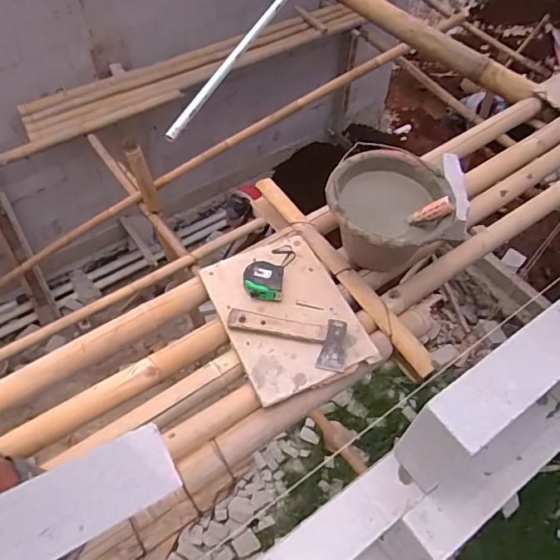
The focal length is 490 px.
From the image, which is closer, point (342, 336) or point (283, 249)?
point (342, 336)

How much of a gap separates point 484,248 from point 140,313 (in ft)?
2.431

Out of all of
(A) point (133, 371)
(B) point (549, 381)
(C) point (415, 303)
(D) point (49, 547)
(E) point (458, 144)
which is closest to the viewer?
(D) point (49, 547)

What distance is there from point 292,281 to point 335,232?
168 millimetres

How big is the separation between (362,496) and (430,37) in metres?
1.507

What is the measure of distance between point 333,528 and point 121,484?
339mm

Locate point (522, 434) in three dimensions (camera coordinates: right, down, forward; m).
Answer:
(0.375, 0.240, 0.762)

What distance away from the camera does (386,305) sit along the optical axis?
1.003m

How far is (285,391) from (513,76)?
4.031ft

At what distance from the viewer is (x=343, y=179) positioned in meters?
1.023

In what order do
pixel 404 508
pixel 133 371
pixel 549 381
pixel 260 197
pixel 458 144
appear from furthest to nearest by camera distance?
pixel 458 144
pixel 260 197
pixel 133 371
pixel 404 508
pixel 549 381

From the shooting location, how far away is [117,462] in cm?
48.4

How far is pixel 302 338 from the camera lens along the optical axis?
93.7 cm

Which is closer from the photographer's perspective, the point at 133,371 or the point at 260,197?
the point at 133,371

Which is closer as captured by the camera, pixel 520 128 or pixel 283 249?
pixel 283 249

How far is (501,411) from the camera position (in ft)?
1.890

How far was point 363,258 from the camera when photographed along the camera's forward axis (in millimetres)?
1062

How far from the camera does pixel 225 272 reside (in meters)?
1.039

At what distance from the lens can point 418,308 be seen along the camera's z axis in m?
1.011

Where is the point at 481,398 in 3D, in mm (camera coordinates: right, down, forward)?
(240, 141, 587)

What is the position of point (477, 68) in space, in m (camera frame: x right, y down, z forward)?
(0.631, -0.677, 1.576)

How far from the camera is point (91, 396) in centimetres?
89.8

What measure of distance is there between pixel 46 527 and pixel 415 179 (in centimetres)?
86.5
